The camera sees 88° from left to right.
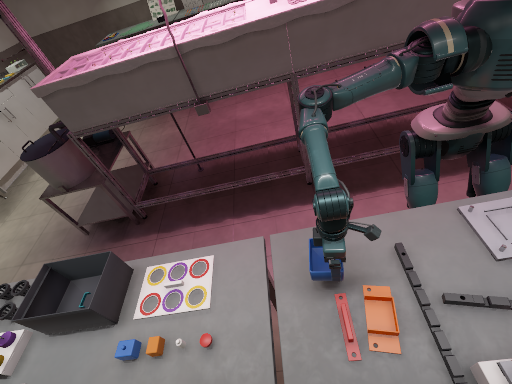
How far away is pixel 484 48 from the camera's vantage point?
0.63 meters

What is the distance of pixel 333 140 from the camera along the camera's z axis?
2.46m

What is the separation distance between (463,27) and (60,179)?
2.38m

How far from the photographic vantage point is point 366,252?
75.3cm

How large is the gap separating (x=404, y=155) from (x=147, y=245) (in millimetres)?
1916

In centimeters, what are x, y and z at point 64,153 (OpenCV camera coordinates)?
(-137.2, -27.6, 189.8)

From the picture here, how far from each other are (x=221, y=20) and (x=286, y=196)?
1.27m

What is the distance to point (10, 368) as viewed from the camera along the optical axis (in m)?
0.77

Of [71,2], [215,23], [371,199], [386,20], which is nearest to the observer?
[386,20]

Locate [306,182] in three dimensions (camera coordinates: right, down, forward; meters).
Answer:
(0.416, -0.078, 2.180)

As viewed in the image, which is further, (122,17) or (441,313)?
(122,17)

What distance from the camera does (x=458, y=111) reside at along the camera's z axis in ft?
2.87

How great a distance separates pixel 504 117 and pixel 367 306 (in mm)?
803

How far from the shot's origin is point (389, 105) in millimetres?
2613

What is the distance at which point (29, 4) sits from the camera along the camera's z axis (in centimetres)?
425.7

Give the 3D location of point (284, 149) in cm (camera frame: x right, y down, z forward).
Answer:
(27.4, -40.9, 255.0)

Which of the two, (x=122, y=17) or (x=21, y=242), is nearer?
(x=21, y=242)

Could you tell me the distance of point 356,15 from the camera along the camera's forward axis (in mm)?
1324

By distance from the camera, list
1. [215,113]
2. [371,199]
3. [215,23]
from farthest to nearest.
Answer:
[215,113] → [371,199] → [215,23]

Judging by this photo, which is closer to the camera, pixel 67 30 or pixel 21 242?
pixel 21 242

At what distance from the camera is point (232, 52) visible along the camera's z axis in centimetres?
141.9

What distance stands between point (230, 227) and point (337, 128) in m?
1.25

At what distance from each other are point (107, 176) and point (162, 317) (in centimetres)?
156.1
